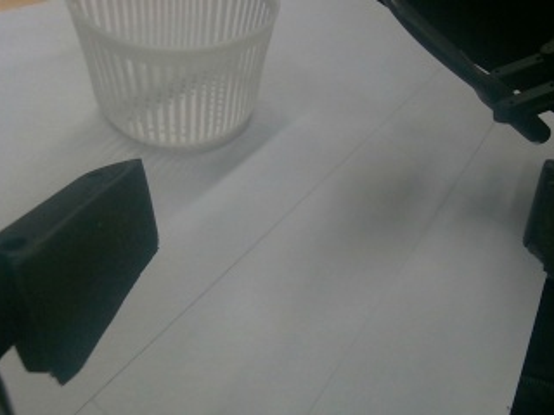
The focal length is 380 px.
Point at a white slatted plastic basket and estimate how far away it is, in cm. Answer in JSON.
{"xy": [175, 51], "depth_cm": 21.1}
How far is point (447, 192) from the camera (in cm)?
35.1
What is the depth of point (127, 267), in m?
0.077
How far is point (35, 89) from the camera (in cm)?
28.3
